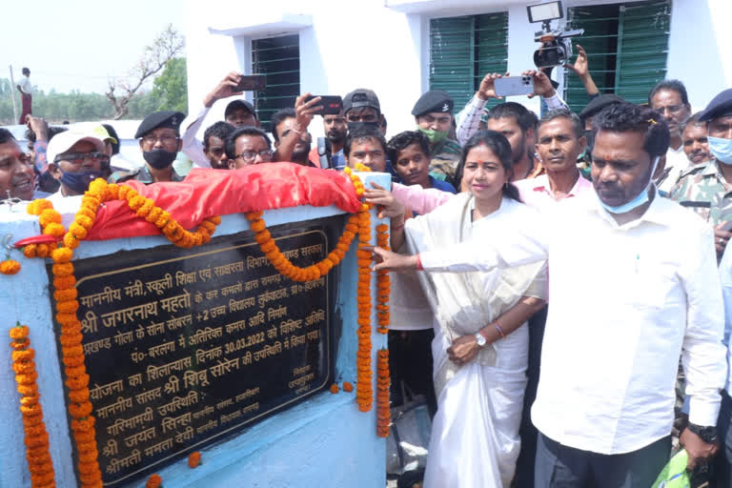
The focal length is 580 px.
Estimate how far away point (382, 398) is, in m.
2.58
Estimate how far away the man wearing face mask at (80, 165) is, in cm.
248.8
